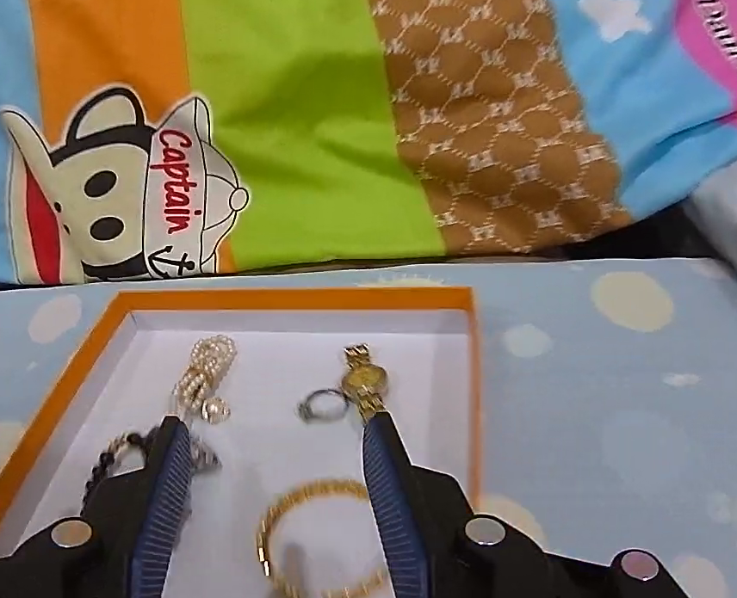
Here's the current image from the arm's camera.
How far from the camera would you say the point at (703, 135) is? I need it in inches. Roughly 12.9 inches from the viewpoint.
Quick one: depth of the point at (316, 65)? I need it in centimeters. Maybe 36.1 centimeters.
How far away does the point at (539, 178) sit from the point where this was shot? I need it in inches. Estimated at 13.3 inches.
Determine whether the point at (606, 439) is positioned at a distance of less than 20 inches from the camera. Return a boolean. True
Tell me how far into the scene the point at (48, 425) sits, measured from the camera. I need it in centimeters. It's roughly 22.8 centimeters from the lens.
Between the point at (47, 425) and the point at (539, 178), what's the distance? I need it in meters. 0.327 meters or so.
